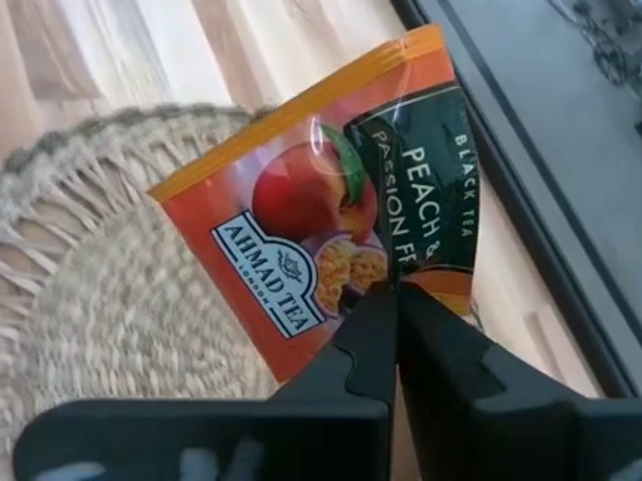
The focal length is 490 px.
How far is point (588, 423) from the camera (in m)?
0.036
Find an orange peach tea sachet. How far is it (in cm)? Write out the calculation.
Pixel: (324, 206)
Opposite edges: (227, 301), (474, 147)
Size in pixels = √((474 - 227)² + (301 - 147)²) = 291 px
True size ≈ 6.8 cm
Depth = focal length · true size / size in pixels = 490 · 6.8 / 291 = 11.5 cm
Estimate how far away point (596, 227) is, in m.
1.963
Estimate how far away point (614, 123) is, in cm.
237.0
